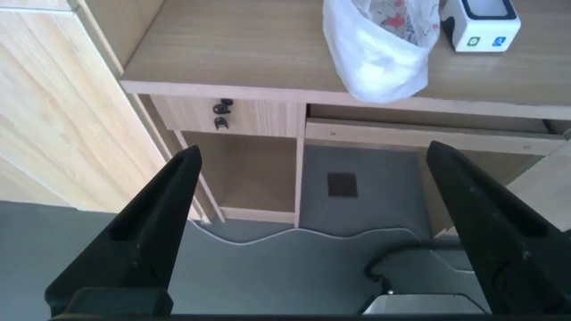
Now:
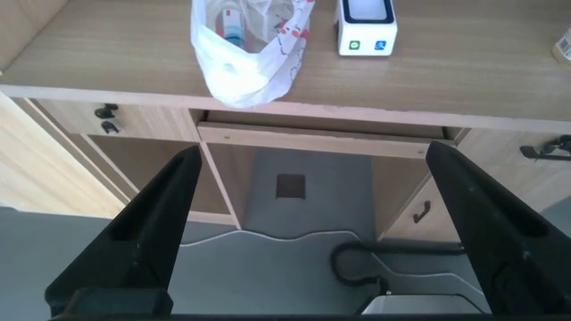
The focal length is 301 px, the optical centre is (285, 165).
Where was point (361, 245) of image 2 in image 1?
[419, 242]
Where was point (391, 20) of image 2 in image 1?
[513, 17]
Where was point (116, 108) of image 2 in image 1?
[231, 103]
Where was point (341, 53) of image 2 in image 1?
[457, 49]
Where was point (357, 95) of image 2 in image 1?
[484, 91]
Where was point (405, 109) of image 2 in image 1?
[536, 103]
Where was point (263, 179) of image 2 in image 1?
[314, 178]
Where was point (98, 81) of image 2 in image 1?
[222, 76]
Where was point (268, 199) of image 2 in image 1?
[321, 197]
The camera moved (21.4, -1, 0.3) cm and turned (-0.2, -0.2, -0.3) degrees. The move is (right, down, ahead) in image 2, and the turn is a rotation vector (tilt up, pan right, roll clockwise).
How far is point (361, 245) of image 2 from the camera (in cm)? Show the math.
Same point in image 1: (419, 242)
Lens distortion: small
Corrected for the turn = (419, 242) rotated by (0.2, 0.2, 0.3) degrees = (420, 242)
Parallax in x = 420 - 361 = 59 px
Pixels from centre = 420 - 285 = 135 px
Depth = (focal length · move right - pixels from centre · move ahead) / parallax = (301 · 21.4 - 135 · 0.3) / 59 = (6441.4 - 40.5) / 59 = 6400.9 / 59 = 108.5 cm
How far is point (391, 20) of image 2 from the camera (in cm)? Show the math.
Same point in image 1: (513, 17)
Lens distortion: small
Corrected for the turn = (513, 17) rotated by (0.2, 0.2, 0.3) degrees = (516, 17)
Parallax in x = 516 - 391 = 125 px
Pixels from centre = 516 - 285 = 231 px
Depth = (focal length · move right - pixels from centre · move ahead) / parallax = (301 · 21.4 - 231 · 0.3) / 125 = (6441.4 - 69.3) / 125 = 6372.1 / 125 = 51.0 cm
